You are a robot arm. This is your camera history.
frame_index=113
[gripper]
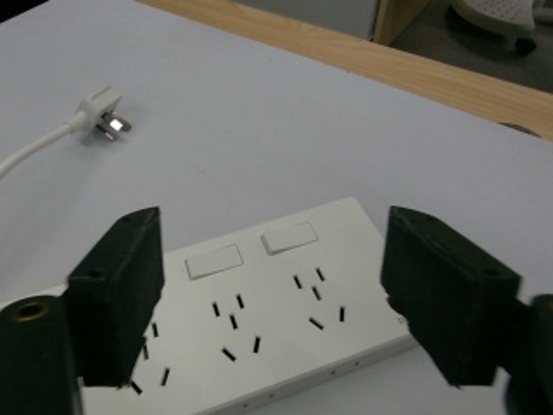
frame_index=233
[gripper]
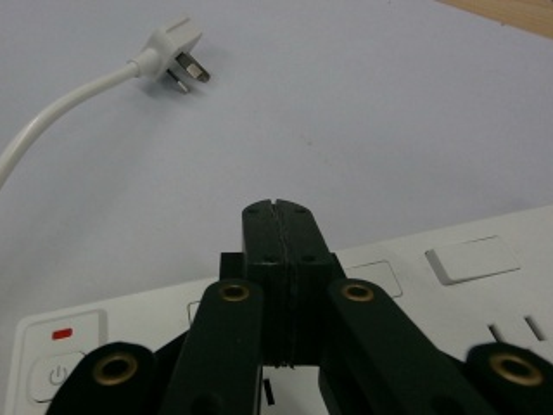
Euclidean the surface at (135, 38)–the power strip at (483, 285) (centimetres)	26.7
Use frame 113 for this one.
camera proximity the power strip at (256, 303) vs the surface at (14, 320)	surface at (14, 320)
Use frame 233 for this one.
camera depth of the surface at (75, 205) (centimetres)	18.2
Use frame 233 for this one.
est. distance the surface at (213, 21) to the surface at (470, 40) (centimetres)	18.0
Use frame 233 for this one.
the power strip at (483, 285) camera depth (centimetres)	13.6
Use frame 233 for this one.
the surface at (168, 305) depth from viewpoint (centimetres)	12.9
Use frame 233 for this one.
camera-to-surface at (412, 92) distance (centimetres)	23.2
